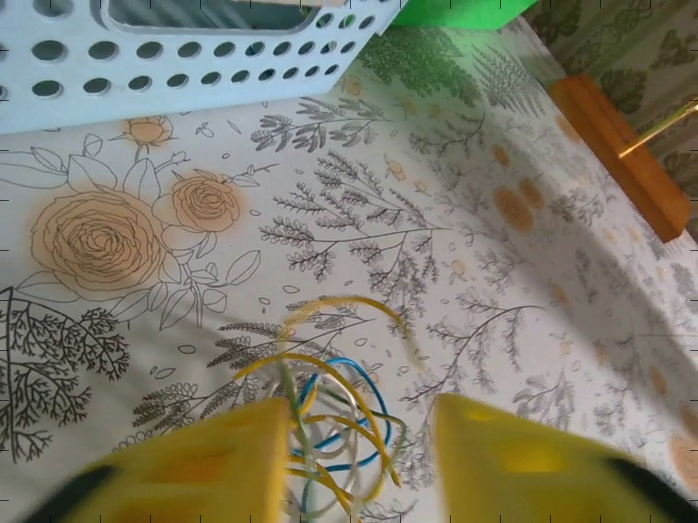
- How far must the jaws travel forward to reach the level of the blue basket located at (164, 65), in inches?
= 3.7
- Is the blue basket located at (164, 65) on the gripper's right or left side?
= left
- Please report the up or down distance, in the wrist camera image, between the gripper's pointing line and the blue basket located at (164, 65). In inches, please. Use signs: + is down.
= -2.7
